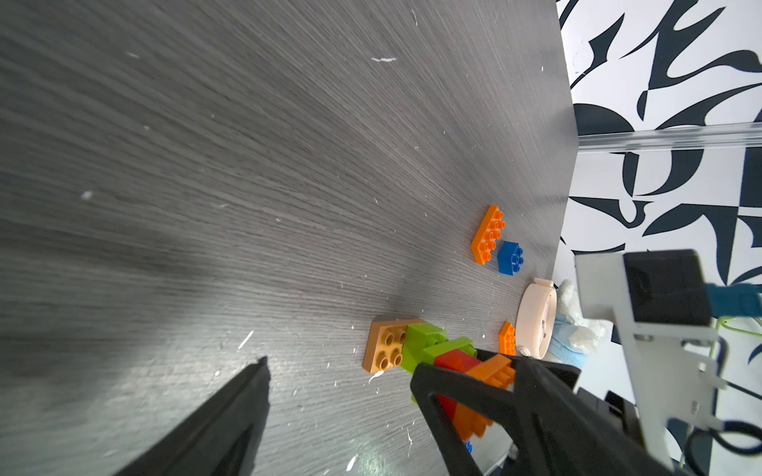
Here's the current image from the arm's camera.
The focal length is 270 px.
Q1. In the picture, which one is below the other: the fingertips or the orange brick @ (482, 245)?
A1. the fingertips

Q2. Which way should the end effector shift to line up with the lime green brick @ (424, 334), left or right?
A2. right

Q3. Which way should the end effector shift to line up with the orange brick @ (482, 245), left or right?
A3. right

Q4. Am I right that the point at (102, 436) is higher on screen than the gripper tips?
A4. no

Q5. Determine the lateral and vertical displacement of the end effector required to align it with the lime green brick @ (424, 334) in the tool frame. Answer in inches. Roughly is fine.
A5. 1 in right, 3 in down

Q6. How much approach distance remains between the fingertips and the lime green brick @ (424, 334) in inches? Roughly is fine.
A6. 3 in

